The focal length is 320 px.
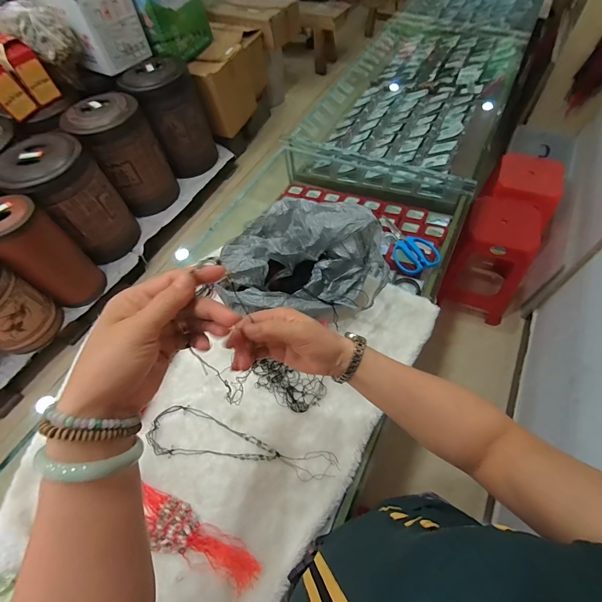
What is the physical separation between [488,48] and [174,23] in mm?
1617

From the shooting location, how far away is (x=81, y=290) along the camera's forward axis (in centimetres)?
171.7

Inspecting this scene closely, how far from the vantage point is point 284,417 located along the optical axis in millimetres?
542

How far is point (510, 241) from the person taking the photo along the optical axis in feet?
4.291

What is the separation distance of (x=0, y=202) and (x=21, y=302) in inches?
16.03

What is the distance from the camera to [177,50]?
1.939 meters

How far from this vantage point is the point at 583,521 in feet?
0.678

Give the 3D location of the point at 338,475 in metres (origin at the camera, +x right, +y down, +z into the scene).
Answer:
(0.060, 0.273, 0.483)

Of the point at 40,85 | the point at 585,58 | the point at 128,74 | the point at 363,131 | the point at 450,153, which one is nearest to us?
the point at 450,153

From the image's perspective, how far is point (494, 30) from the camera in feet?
4.502

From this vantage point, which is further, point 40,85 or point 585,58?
point 40,85

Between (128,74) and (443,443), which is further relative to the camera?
(128,74)

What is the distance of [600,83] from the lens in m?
1.419

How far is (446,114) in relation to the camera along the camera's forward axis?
1092 mm

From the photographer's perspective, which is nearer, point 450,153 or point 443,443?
point 443,443

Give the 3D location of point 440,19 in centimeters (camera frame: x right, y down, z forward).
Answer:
(68.7, -136.8, 158.8)

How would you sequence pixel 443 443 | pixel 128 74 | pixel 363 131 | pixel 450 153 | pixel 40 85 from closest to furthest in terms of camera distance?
pixel 443 443
pixel 450 153
pixel 363 131
pixel 40 85
pixel 128 74

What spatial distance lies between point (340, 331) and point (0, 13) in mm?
2117

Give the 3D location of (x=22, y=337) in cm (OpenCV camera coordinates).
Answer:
(-125.2, 16.9, 150.8)

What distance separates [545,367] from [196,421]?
124.8 cm

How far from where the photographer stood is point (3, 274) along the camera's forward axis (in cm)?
133.8

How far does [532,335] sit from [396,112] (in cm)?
111.0

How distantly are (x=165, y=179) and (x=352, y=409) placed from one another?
1.844 m
